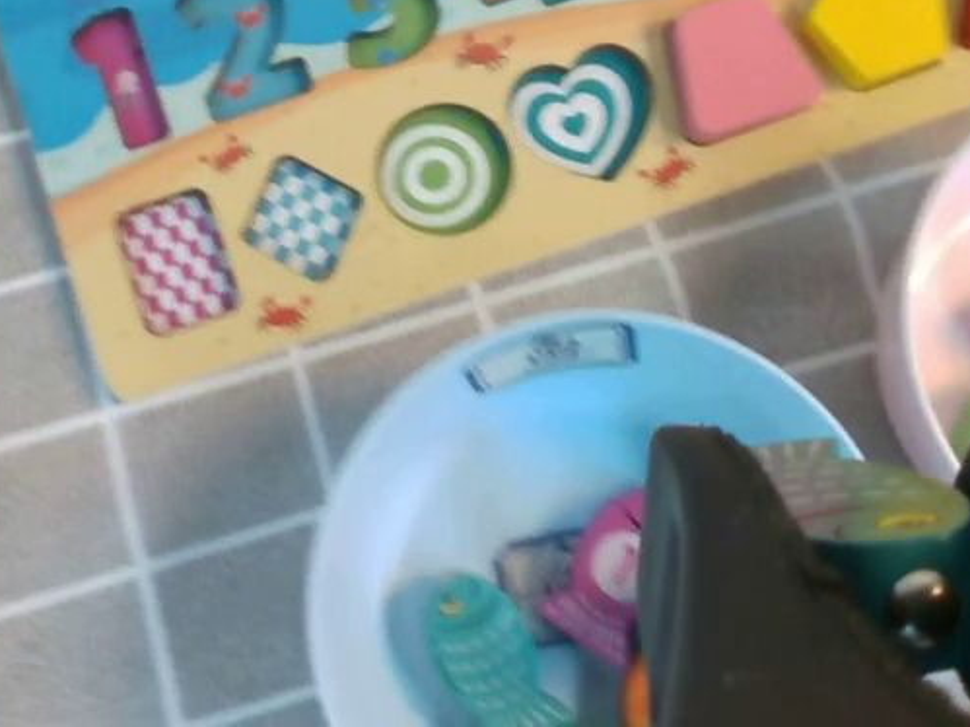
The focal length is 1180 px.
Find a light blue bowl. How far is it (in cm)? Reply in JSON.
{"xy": [500, 446], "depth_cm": 29.9}
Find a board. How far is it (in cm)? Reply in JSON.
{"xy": [354, 55], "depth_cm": 33.5}
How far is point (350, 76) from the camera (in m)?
0.331
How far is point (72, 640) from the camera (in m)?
0.295
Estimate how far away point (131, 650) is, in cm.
29.4
